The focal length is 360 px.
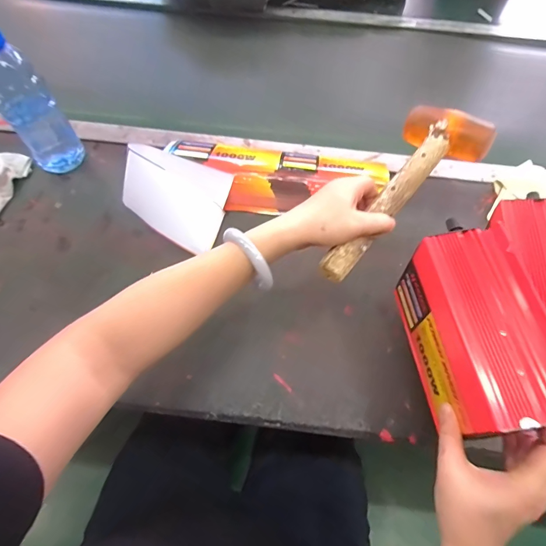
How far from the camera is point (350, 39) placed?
0.845 m

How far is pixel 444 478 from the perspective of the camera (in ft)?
1.062

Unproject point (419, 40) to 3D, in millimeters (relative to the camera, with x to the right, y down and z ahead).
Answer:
(366, -582, 861)

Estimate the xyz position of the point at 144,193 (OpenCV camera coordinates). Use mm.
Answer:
(-202, -127, 570)

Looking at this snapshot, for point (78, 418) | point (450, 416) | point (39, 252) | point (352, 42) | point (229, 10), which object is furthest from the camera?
point (352, 42)

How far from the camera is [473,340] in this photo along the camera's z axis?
1.018ft

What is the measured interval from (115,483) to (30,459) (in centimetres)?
38.7

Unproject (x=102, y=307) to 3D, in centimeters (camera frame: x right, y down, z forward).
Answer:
(-14.9, 2.9, 32.3)

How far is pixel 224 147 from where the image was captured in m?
0.580

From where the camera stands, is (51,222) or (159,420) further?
(159,420)

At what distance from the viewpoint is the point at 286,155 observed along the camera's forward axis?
1.853 ft

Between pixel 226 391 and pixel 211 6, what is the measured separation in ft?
2.553

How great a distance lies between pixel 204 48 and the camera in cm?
93.0

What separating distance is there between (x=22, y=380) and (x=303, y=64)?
34.46 inches

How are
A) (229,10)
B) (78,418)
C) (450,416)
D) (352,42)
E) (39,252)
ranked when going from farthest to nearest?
1. (352,42)
2. (229,10)
3. (39,252)
4. (450,416)
5. (78,418)

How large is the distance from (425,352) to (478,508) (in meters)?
0.136

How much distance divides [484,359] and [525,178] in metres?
0.422

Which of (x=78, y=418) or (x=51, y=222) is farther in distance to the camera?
(x=51, y=222)

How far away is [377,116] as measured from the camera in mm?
1002

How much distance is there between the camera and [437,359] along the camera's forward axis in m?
0.362

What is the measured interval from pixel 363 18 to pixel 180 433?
93.4 cm

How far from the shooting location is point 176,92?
125.9 cm

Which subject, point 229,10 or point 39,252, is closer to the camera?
point 39,252
